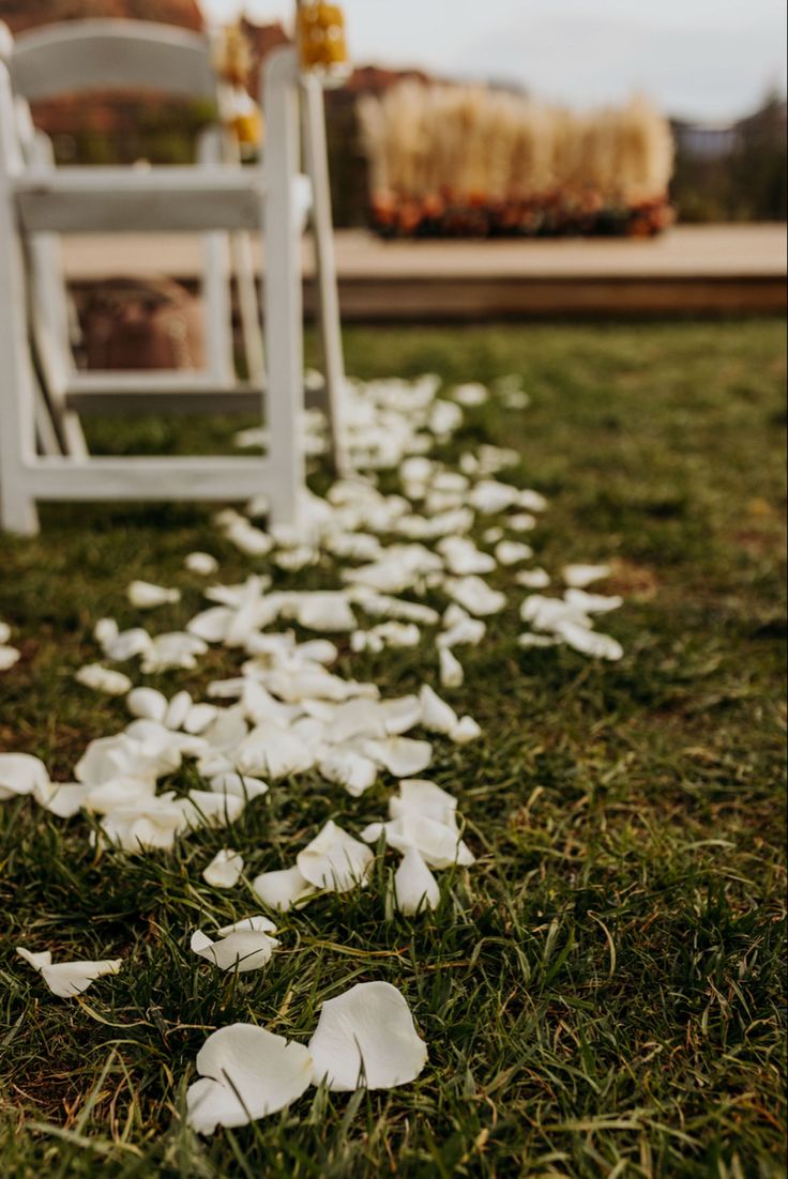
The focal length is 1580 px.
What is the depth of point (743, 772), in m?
2.086
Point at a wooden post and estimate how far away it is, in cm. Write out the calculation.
Location: (327, 268)
Opposite edges: (309, 77), (341, 476)
Span in the image = √((341 - 309)² + (476 - 77)²) = 400 px
Actual span ≈ 75.1 cm
Distance = focal length × actual span / span in the image = 1580 × 75.1 / 400 = 296.6 cm
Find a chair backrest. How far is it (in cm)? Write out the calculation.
Location: (111, 60)
Opposite edges: (10, 58), (210, 60)
Span in the image = √((210 - 10)² + (60 - 58)²) = 200 px
Actual span ≈ 36.7 cm
Distance = focal length × actual span / span in the image = 1580 × 36.7 / 200 = 289.9 cm
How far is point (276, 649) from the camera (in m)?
2.305
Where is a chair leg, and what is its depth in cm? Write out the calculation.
Location: (285, 290)
Opposite edges: (281, 49), (288, 523)
Span in the image = √((288 - 281)² + (523 - 49)²) = 474 px
Actual span ≈ 80.6 cm
Distance = focal length × actual span / span in the image = 1580 × 80.6 / 474 = 268.7 cm
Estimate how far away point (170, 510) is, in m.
2.866
